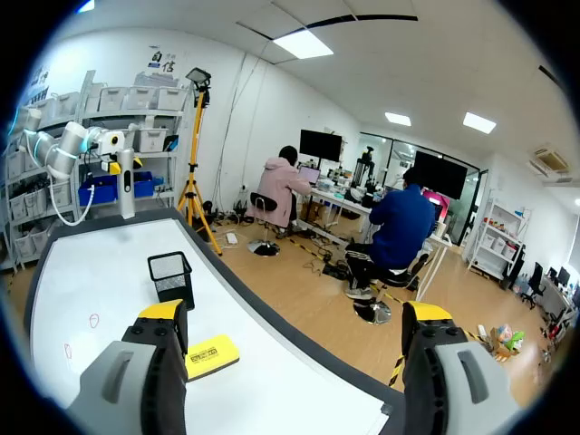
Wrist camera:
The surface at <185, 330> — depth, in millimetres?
approximately 79 millimetres
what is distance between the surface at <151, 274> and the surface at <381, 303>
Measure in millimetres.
approximately 1807 millimetres
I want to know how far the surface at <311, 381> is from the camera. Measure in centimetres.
approximately 22.8 centimetres
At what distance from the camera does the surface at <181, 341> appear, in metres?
approximately 0.068 metres
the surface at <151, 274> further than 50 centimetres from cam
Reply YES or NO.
NO
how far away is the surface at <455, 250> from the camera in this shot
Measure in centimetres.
approximately 359.5 centimetres
